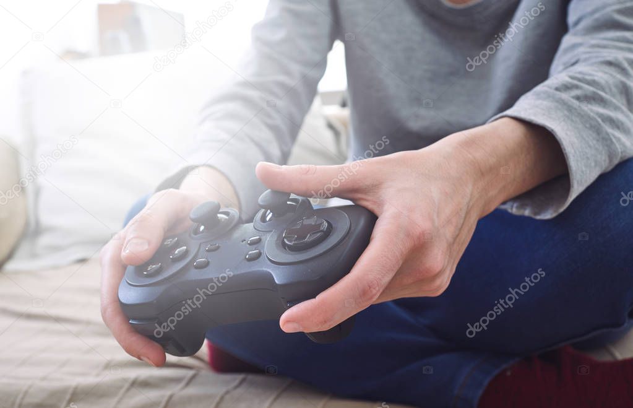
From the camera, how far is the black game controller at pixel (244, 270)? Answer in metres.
0.373 metres
